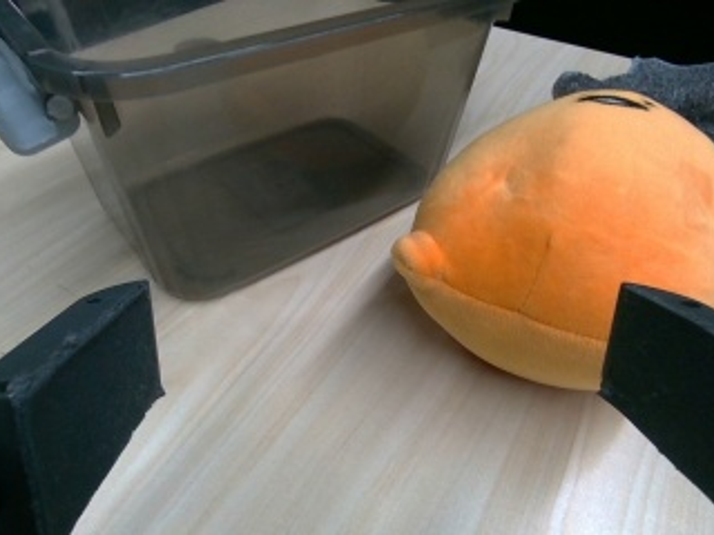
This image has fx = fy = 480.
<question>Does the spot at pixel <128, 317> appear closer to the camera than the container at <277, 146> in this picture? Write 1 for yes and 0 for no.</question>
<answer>1</answer>
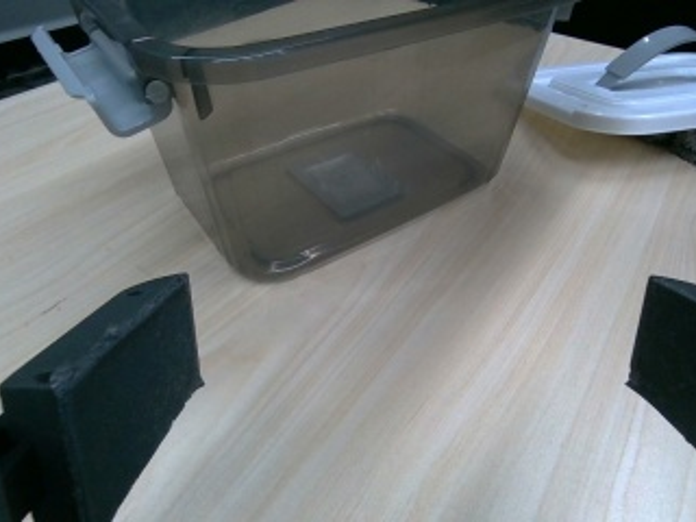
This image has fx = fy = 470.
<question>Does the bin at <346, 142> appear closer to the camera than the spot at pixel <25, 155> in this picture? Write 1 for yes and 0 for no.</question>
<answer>1</answer>
